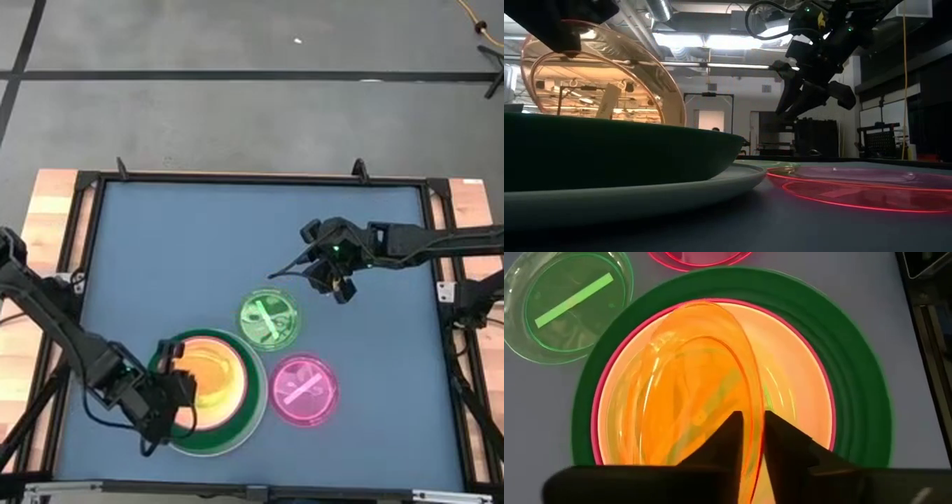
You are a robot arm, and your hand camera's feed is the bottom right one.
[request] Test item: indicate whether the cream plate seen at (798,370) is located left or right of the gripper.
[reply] right
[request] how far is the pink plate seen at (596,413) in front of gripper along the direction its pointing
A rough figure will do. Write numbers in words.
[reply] seven centimetres
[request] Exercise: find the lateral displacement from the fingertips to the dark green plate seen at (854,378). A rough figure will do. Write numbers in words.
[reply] right: nine centimetres
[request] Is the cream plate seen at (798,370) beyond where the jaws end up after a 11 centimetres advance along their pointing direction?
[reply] no
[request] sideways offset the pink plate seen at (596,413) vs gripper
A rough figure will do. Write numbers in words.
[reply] left: twelve centimetres
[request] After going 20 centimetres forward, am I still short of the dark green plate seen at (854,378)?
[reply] no
